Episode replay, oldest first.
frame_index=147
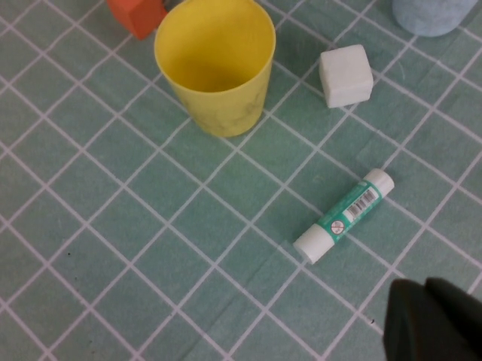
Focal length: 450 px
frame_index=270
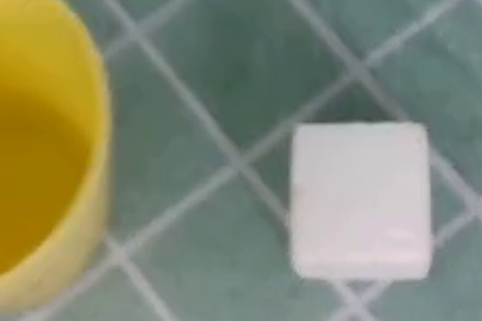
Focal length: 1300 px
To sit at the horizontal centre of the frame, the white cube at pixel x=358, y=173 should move left.
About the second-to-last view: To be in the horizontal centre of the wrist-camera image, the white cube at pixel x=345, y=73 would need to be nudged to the left.
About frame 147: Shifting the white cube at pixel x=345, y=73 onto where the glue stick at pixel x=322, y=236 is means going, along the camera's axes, 2 centimetres left, 12 centimetres down and 3 centimetres back.
